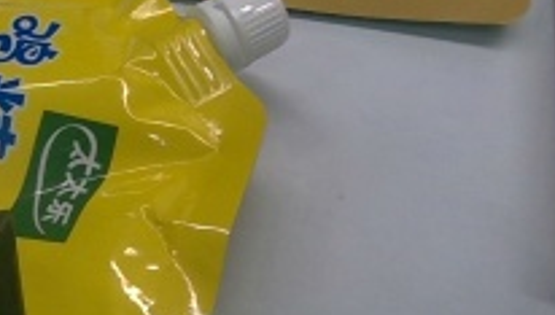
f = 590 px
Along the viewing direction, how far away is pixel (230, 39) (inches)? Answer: 6.2
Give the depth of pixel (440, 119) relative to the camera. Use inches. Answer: 6.9
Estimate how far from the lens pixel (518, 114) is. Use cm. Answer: 17.7
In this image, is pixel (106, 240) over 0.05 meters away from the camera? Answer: Yes
